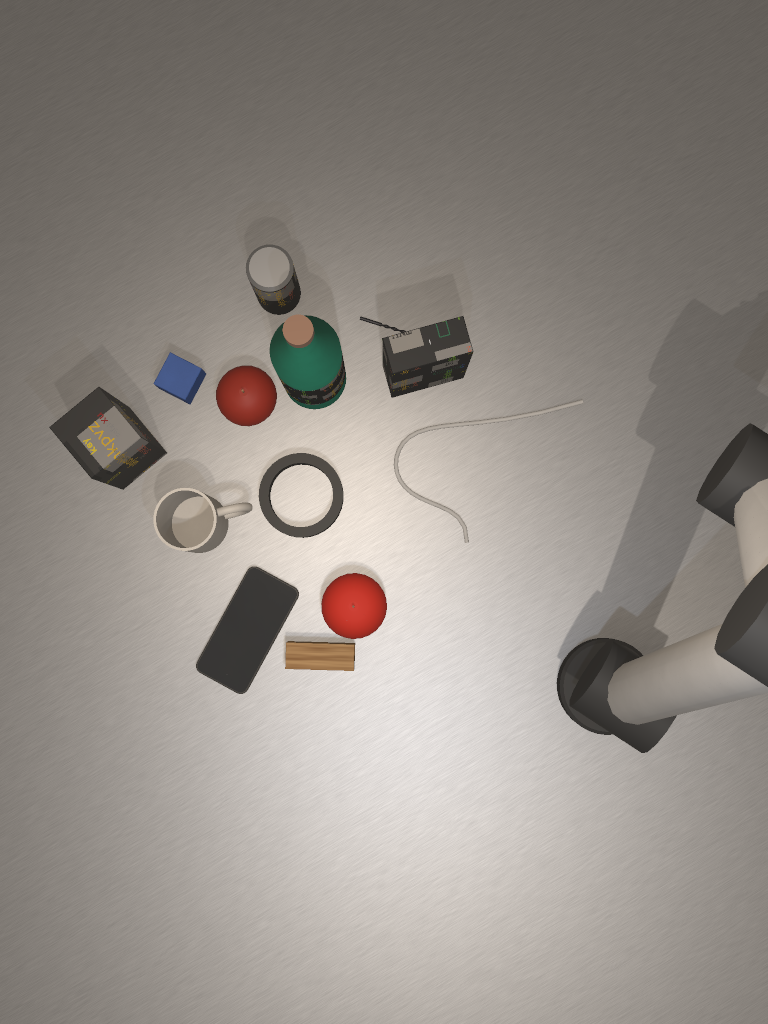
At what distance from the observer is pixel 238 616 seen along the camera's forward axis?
5.075 feet

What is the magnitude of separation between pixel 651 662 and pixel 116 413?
0.616 metres

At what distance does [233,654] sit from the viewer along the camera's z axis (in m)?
1.545

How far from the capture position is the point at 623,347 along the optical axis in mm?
1572

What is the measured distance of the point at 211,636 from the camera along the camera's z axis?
154.7 centimetres

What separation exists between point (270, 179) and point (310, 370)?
0.348 m

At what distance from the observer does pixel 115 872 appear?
1539 millimetres

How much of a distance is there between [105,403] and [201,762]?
0.447 meters

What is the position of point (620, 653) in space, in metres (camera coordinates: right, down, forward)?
(0.249, 0.149, 1.373)

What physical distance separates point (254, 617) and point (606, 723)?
0.436m

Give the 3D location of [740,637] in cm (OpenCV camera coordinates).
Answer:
(25.8, 9.1, 94.5)

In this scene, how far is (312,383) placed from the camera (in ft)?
4.526

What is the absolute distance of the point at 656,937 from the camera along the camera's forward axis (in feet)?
5.034

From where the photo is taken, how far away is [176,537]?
1.556m
